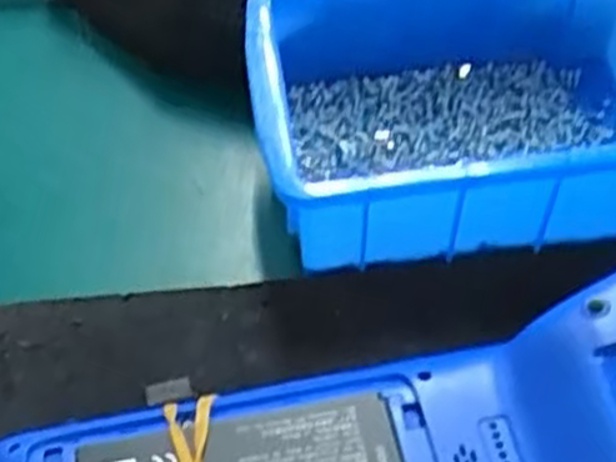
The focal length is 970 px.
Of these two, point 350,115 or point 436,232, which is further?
point 350,115

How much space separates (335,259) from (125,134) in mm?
108

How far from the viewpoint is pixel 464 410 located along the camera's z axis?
0.888 ft

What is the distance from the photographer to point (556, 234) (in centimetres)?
33.7

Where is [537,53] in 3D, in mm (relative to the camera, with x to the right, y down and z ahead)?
(87, -66, 384)

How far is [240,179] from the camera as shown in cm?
36.4

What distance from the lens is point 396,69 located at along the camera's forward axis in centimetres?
37.8

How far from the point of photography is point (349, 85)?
0.372 metres

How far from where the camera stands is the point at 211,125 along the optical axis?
0.381m

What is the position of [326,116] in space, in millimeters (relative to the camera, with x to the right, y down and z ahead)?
(6, -42, 366)

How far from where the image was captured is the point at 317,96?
37.1cm

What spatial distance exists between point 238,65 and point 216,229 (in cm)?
6.4

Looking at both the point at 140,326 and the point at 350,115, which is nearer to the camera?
the point at 140,326

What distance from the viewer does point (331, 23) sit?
1.168 ft

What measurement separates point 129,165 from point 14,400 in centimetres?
10.9

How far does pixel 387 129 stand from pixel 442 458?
0.140m

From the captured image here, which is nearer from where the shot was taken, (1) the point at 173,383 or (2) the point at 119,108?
(1) the point at 173,383

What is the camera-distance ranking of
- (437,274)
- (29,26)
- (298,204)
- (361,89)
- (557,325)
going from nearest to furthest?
(557,325) → (298,204) → (437,274) → (361,89) → (29,26)

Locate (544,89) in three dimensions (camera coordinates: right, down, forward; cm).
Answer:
(8.8, -5.2, 38.0)

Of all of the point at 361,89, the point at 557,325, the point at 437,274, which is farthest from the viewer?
the point at 361,89

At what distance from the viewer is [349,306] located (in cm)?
32.3

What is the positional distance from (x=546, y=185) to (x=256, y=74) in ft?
0.322

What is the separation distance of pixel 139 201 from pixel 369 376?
0.121 meters
